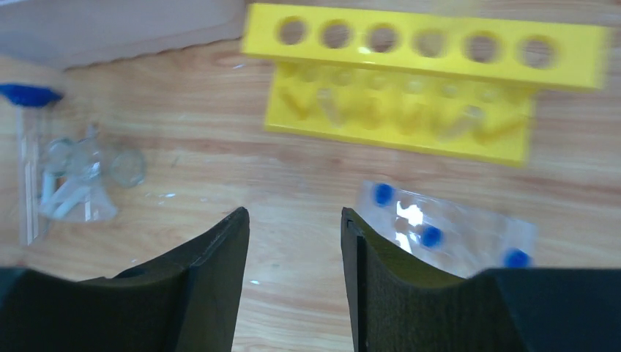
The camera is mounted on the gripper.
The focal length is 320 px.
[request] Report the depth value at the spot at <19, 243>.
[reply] 354 mm
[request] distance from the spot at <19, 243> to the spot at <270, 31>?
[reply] 374 mm
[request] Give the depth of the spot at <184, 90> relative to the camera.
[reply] 335 mm
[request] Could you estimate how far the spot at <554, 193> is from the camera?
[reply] 264 mm
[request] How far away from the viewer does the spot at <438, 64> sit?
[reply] 202 mm
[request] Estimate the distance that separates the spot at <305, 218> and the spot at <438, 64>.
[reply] 172 mm
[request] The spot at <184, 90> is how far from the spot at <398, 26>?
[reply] 230 mm
